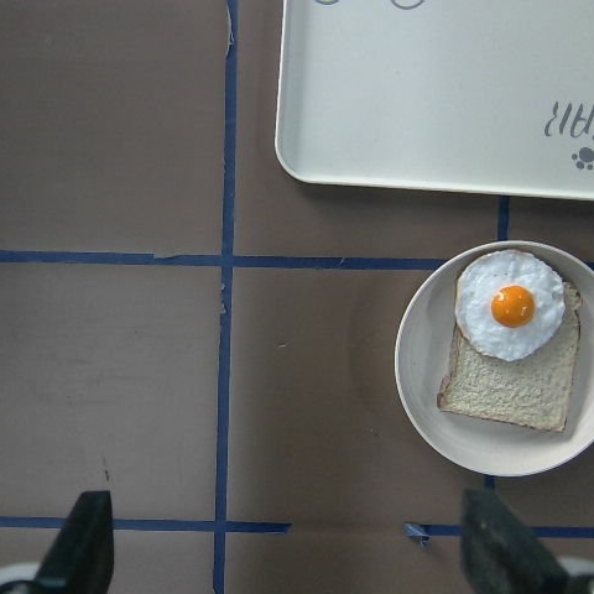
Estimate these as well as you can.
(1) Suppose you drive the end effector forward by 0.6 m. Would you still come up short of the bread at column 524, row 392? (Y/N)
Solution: N
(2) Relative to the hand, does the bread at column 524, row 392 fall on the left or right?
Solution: right
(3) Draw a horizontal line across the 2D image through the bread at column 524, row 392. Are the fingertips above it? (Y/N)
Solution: N
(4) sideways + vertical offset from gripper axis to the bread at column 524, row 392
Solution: right: 0.234 m; down: 0.058 m
